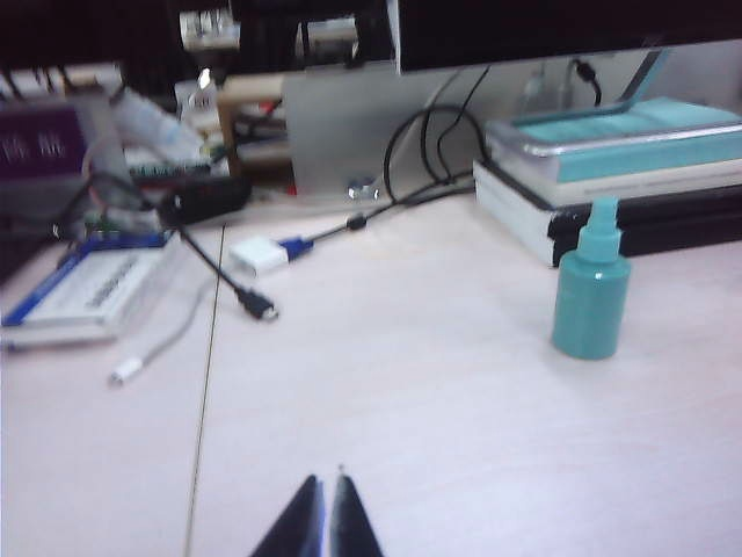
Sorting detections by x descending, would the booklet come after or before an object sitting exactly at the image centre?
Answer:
after
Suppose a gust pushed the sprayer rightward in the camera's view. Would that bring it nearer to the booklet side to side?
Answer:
no
